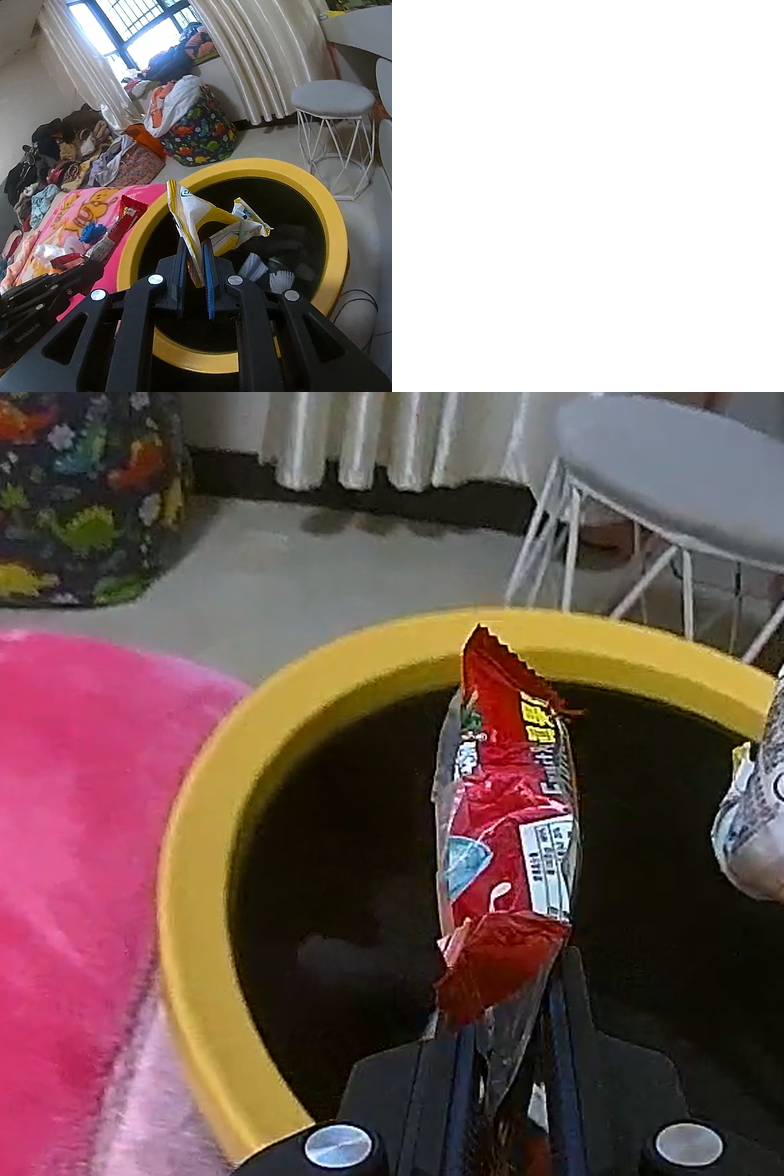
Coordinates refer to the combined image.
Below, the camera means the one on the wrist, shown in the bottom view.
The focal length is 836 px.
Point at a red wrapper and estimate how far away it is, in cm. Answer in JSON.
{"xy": [512, 864], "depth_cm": 12.9}
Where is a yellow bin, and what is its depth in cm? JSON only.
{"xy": [200, 864], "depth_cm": 20.6}
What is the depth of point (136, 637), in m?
1.10
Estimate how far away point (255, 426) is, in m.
1.30
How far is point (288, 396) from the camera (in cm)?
114.5
